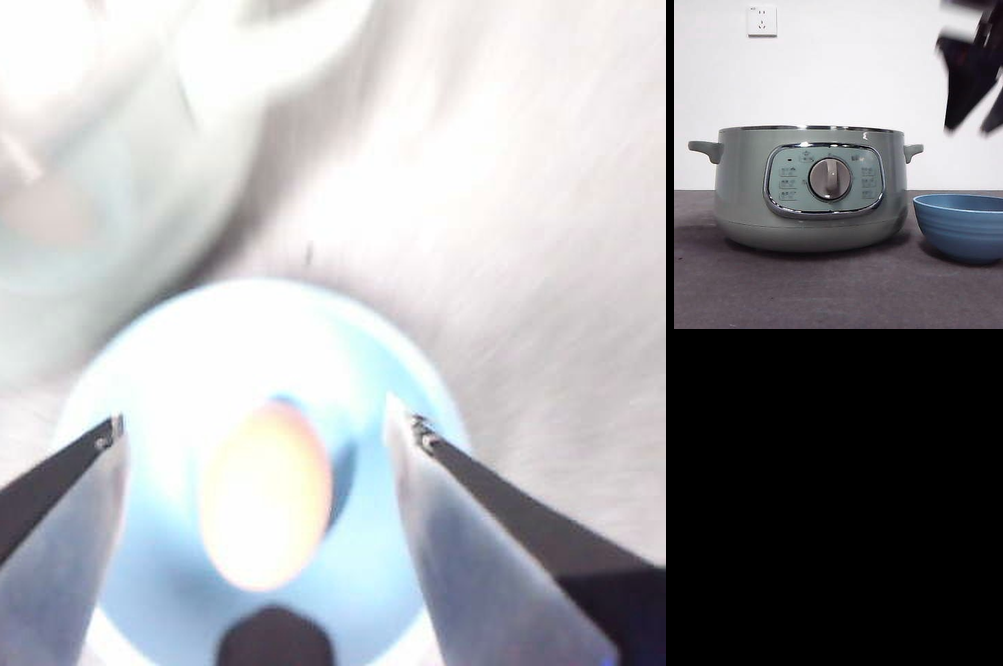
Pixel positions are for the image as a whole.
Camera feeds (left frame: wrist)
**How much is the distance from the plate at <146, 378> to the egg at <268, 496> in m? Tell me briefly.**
0.054 m or so.

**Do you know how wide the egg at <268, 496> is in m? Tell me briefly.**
The egg at <268, 496>: about 0.043 m.

